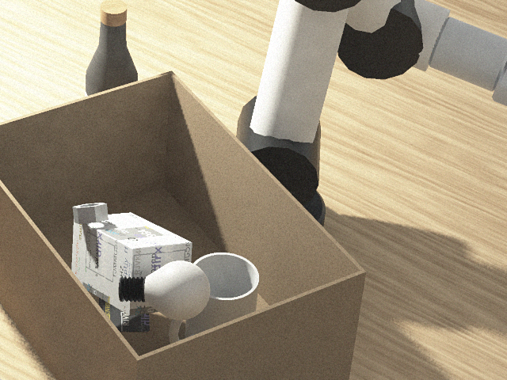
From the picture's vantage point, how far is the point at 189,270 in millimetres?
1676

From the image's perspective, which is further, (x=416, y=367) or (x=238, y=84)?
(x=238, y=84)

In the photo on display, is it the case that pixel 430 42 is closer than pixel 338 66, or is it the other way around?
pixel 430 42

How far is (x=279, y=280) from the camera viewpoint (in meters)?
1.847

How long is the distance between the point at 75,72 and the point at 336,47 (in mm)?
503

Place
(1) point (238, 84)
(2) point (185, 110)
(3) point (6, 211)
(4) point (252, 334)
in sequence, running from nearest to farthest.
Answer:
(4) point (252, 334), (3) point (6, 211), (2) point (185, 110), (1) point (238, 84)

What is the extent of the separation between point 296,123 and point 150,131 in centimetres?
19.7

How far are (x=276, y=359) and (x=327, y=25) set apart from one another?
0.352m

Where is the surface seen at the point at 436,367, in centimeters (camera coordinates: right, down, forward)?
(19.6, 19.1, 183.5)

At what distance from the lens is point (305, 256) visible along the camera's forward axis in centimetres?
178.0

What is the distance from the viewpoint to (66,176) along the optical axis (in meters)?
1.928

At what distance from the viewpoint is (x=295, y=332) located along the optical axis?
5.529ft

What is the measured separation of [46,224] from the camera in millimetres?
1955

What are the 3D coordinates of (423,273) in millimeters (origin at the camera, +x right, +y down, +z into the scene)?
(194, 95, 1951)

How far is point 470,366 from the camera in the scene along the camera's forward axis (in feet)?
6.036

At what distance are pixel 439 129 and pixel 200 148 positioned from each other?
0.387m

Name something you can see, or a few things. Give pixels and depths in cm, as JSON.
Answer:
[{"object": "box", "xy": [123, 256], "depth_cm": 172.1}, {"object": "bulb", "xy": [169, 290], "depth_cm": 166.7}]

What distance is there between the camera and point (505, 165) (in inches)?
83.37
